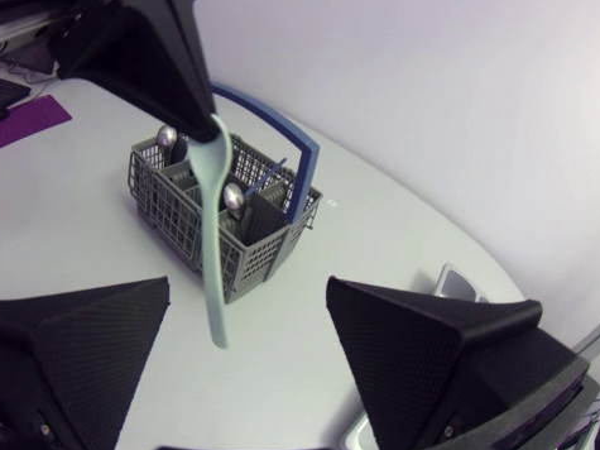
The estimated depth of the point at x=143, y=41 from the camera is 9.0 centimetres.
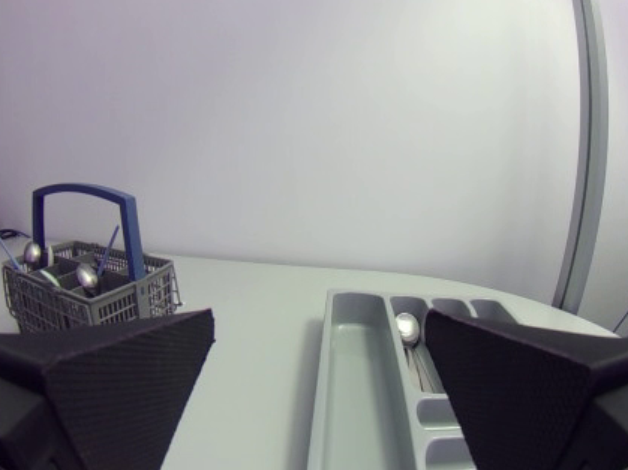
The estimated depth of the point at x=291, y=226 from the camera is 80.7 centimetres.
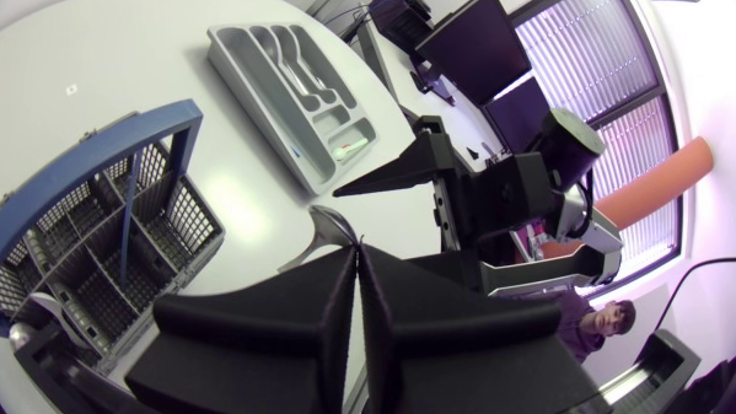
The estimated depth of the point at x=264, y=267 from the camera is 35.7 centimetres.
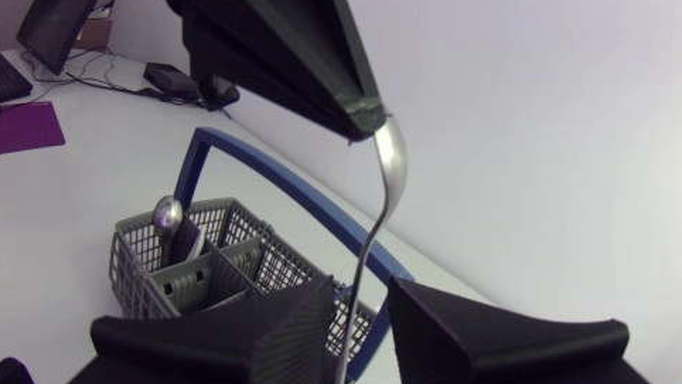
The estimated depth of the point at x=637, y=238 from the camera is 46.3 centimetres.
